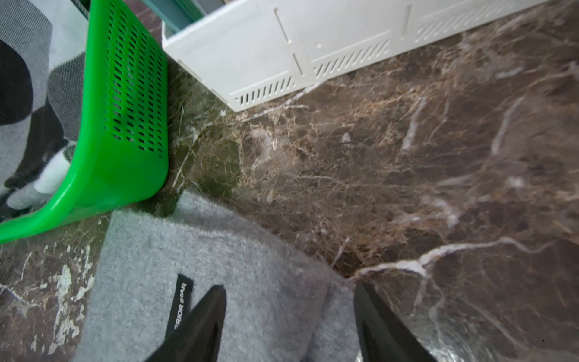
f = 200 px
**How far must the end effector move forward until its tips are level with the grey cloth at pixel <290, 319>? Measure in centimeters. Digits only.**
1.8

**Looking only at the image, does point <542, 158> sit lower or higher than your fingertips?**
higher

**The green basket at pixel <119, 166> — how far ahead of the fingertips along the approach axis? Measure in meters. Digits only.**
0.102

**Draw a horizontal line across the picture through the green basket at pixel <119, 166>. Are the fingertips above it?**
no

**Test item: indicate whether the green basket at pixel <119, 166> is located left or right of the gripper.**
left

